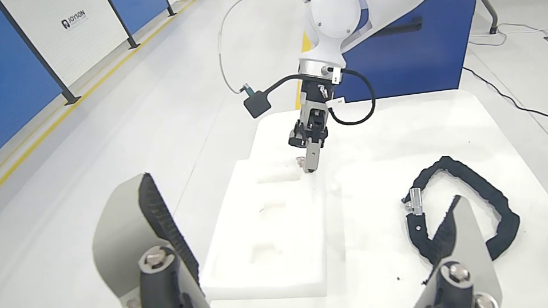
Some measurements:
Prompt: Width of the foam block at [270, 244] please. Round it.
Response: 20 cm

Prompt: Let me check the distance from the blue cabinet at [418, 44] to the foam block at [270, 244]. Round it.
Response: 65 cm

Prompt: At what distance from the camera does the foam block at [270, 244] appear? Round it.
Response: 47 cm

